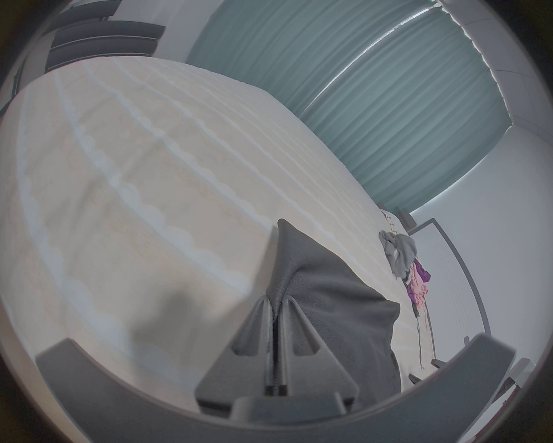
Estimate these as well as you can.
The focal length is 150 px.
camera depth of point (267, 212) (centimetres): 18.3
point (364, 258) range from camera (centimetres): 31.9
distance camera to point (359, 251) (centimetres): 31.6
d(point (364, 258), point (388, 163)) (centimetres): 153.5
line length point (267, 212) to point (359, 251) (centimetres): 25.8
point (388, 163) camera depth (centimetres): 127.9
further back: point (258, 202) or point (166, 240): point (258, 202)
